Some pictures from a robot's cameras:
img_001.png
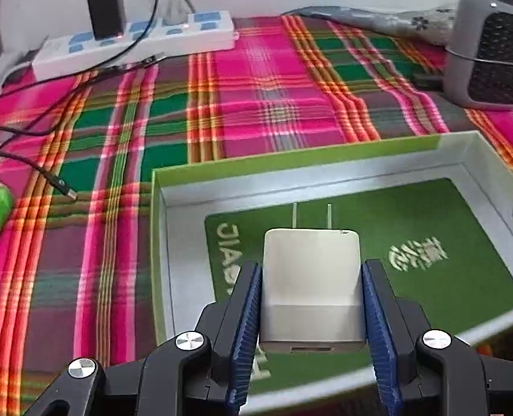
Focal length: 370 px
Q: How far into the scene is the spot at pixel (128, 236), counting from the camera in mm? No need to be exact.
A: 231 mm
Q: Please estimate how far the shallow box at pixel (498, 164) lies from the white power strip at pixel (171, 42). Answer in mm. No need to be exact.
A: 357 mm
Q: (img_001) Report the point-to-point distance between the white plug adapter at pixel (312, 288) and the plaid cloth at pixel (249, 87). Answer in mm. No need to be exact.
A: 273 mm
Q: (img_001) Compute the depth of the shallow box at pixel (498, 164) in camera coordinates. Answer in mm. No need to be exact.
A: 225 mm
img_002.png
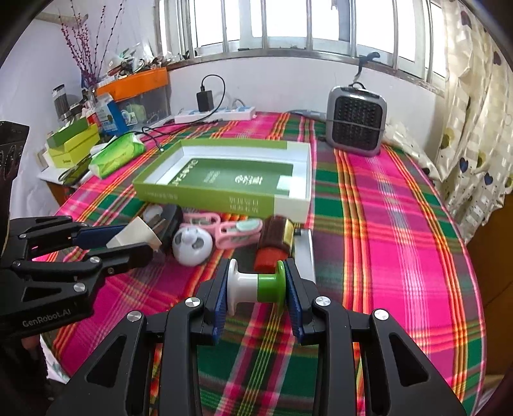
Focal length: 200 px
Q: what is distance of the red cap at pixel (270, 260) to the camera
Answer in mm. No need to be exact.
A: 156 mm
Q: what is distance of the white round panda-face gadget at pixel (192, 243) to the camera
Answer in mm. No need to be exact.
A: 183 mm
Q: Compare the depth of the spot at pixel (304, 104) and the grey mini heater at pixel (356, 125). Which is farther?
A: the spot at pixel (304, 104)
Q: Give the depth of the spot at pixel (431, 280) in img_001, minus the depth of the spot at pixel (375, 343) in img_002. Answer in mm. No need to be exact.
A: 150 mm
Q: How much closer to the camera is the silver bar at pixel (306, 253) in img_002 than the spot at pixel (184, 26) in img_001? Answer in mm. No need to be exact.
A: 213 mm
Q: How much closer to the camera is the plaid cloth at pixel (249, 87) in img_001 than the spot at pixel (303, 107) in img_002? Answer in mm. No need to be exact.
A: 215 mm
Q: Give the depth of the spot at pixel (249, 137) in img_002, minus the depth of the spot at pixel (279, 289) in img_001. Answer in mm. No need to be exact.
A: 286 mm
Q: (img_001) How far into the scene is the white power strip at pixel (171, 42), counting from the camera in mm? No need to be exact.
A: 382 mm
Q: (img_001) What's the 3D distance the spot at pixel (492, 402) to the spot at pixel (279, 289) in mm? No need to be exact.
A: 69 mm
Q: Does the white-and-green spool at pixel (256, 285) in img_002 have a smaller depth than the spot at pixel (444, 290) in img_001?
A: yes
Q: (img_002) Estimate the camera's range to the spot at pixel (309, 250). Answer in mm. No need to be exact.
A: 183 mm
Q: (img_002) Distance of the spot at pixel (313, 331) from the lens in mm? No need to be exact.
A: 66 mm
